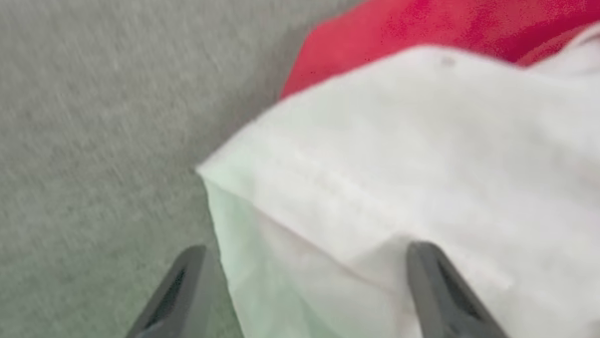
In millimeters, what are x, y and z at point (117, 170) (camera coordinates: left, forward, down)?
(58, 157, 1)

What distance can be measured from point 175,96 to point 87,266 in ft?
0.20

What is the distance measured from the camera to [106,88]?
16.3 centimetres

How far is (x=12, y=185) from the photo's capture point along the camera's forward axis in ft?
0.49

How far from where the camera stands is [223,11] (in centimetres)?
17.8

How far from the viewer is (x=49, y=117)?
157mm

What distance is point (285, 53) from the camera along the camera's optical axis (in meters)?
0.18

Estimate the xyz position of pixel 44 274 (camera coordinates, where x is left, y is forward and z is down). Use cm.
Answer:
(7.5, 14.5, 3.1)

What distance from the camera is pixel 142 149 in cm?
16.1

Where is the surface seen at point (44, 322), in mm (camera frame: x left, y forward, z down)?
(73, 141, 44)

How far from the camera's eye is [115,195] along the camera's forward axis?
0.15 metres

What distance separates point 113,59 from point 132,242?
2.42 inches

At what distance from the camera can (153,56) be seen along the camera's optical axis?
0.17 m

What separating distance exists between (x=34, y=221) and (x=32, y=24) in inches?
2.52

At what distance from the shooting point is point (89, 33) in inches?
6.50
